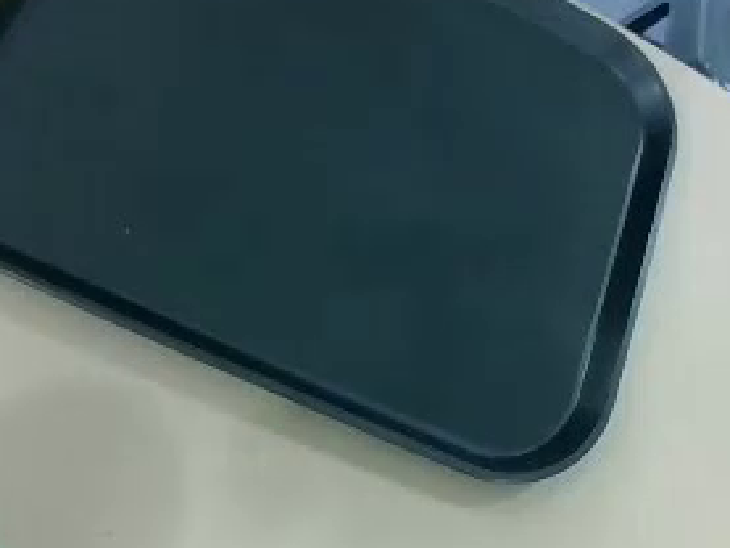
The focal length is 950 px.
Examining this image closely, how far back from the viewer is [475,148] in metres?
0.47

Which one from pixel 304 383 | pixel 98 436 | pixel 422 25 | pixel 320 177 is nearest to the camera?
pixel 98 436

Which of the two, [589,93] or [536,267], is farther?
[589,93]

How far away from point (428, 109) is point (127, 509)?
9.39 inches

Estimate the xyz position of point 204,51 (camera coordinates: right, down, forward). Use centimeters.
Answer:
(-7.7, -10.7, 44.4)

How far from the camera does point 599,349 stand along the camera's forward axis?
45.5cm

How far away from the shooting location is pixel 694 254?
1.632 ft

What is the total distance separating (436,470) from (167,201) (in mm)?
169

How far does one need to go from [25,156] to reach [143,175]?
5.4 cm

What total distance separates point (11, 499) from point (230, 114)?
7.79 inches

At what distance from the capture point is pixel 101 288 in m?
0.40

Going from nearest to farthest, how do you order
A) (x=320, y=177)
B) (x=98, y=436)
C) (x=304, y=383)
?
(x=98, y=436), (x=304, y=383), (x=320, y=177)

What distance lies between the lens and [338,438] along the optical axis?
0.41m

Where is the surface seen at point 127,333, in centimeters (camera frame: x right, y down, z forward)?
(-10.1, 2.4, 39.8)

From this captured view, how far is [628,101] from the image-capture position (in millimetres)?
511

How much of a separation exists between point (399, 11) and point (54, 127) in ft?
0.60

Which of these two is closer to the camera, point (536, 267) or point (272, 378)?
point (272, 378)

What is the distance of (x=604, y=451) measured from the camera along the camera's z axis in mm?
447

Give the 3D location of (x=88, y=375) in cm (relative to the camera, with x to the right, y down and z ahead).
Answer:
(-11.6, 4.1, 38.8)

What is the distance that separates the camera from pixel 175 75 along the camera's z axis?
436mm

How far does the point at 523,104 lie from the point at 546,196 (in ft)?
0.17

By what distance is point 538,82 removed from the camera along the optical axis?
0.49m

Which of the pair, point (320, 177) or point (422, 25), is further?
point (422, 25)
